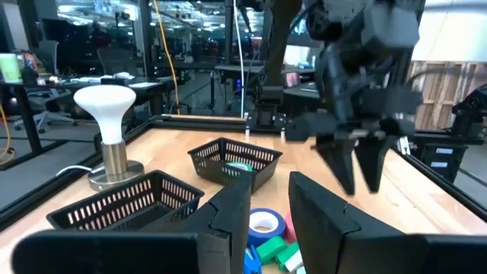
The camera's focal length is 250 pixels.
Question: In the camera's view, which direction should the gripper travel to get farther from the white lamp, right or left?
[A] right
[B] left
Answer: A

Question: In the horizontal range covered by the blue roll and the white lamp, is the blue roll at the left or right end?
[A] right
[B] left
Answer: A

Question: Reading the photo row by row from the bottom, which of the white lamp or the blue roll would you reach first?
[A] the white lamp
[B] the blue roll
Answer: B

